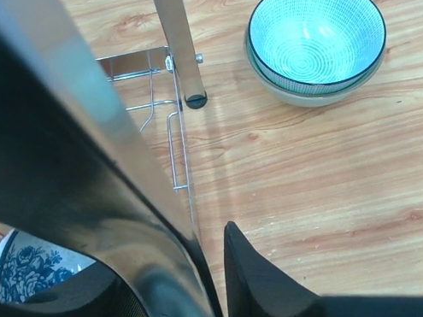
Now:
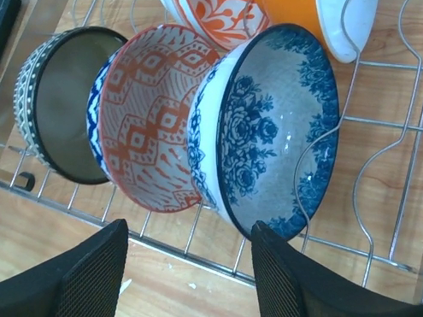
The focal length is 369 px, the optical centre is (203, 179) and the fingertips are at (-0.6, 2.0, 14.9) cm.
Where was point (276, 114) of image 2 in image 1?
[67, 262]
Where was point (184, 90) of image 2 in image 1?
out of view
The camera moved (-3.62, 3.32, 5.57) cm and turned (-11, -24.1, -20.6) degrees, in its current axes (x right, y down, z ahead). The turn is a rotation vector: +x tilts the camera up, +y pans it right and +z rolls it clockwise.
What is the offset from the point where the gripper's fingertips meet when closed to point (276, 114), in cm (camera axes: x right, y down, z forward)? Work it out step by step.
Match in image 1: (67, 262)
Lens distortion: small
Corrected for the turn = (67, 262) rotated by (11, 24.1, 20.6) degrees = (220, 165)
Shift in x = 220 - 276 = -56 px
Pixels from centre = 220 - 203 = 17 px
Depth = (focal length * move right - pixels from centre * move ahead) / shift = (369 * (-3.62) - 17 * 5.57) / (-56) = (-1335.78 - 94.69) / (-56) = -1430.47 / (-56) = 25.5 cm
Right of the camera = (x - centre x) * depth / focal length = (276 - 203) * 25.5 / 369 = 5.0 cm
Down from the camera = (y - centre y) * depth / focal length = (114 - 179) * 25.5 / 369 = -4.5 cm
From the fingertips = (right, down, depth) - fingertips = (5.0, -4.5, 25.5) - (-0.6, 2.0, 14.9) = (5.6, -6.5, 10.6) cm
If I closed now, would that point be between the fingertips? no
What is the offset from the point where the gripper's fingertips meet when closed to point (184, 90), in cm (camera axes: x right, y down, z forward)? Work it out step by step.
Match in image 1: out of view, so can't triangulate
Estimated depth ~ 27.8 cm
Right of the camera = (x - centre x) * depth / focal length = (184 - 203) * 27.8 / 369 = -1.4 cm
Down from the camera = (y - centre y) * depth / focal length = (90 - 179) * 27.8 / 369 = -6.7 cm
From the fingertips = (right, down, depth) - fingertips = (-1.4, -6.7, 27.8) - (-0.6, 2.0, 14.9) = (-0.8, -8.7, 12.9) cm
If I closed now, would that point be between the fingertips? no
